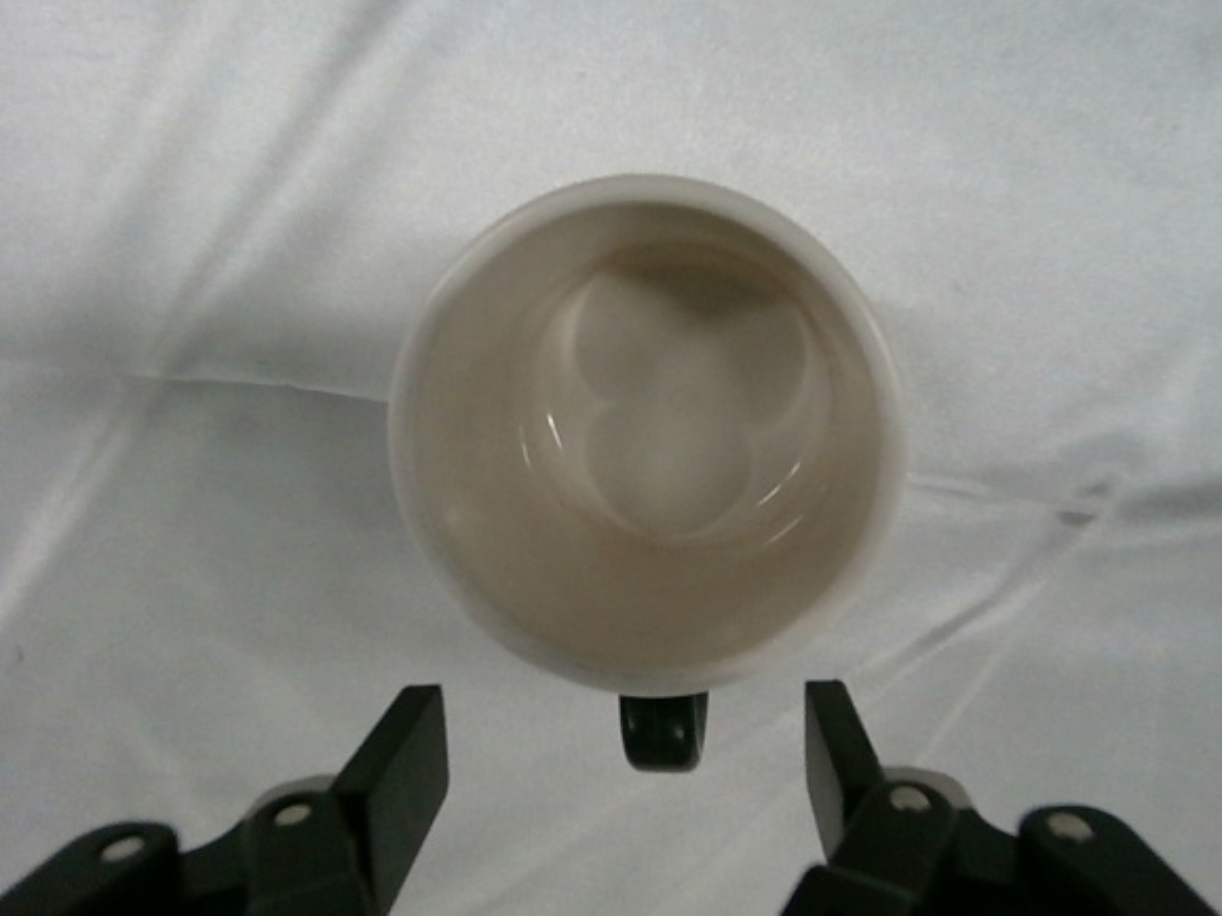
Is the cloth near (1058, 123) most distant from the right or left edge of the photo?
Left.
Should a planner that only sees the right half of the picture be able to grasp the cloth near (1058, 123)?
Yes.
